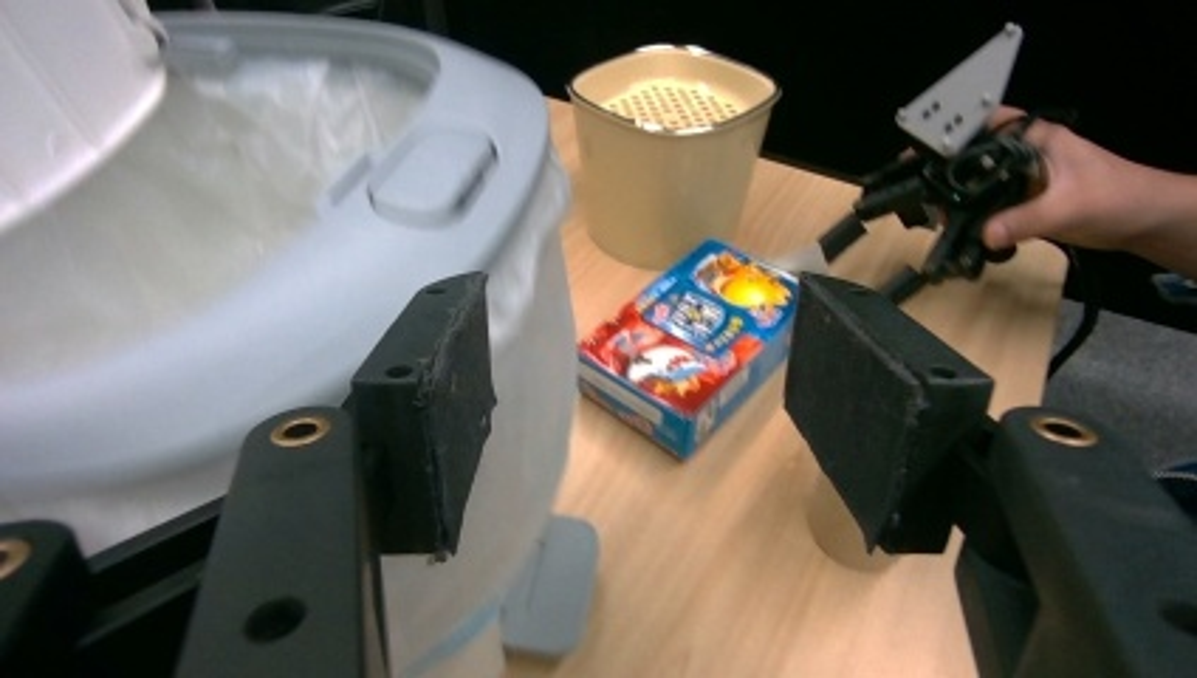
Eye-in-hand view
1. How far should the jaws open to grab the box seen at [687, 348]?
10.1 cm wide.
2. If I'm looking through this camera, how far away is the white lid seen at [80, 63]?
Around 20.0 cm.
